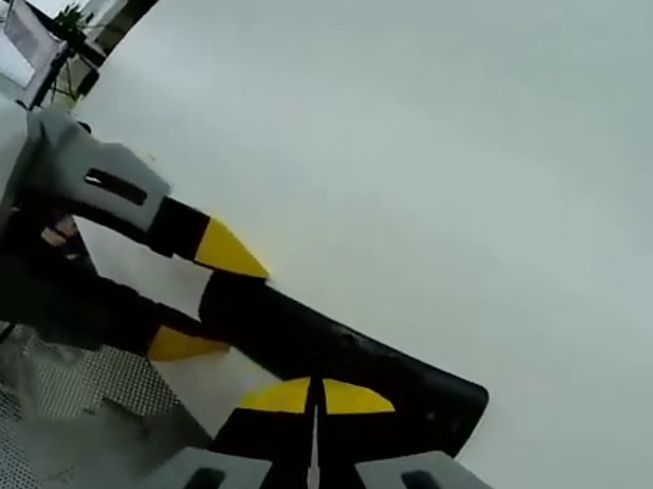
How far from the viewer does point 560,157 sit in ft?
0.40

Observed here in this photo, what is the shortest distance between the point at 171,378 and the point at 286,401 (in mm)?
124

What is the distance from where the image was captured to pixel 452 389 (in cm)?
10.8

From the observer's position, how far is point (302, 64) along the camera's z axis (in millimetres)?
198

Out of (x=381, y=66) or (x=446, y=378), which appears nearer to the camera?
(x=446, y=378)

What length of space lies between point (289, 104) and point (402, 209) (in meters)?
0.11

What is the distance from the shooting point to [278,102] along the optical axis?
0.20 metres

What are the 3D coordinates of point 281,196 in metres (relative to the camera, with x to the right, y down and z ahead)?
(-0.026, -0.028, 0.173)

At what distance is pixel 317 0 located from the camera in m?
0.22

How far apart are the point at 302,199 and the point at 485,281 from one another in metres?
0.10

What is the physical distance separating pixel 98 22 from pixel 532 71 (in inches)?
81.97

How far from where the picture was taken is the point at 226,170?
195mm

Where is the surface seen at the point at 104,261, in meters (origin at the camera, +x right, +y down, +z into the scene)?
(-0.205, 0.017, 0.227)

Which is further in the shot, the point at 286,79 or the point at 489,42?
the point at 286,79

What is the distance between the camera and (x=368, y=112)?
0.17m

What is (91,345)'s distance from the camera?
0.10 m

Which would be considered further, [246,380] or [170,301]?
[170,301]

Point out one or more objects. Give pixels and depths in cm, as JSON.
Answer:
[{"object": "remote", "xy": [347, 364], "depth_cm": 13.0}]
